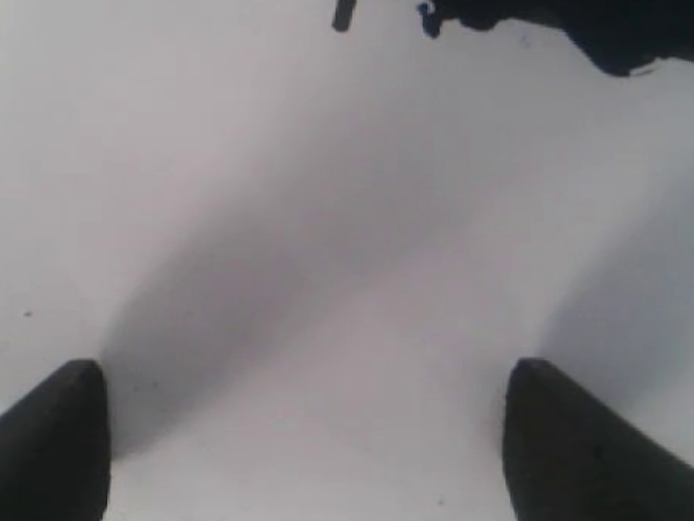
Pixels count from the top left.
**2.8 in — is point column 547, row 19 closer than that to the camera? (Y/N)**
N

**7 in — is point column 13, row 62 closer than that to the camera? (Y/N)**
Y

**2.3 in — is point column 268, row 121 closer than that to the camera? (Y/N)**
N

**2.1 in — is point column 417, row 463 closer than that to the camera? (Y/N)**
N

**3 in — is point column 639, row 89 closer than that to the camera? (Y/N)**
N

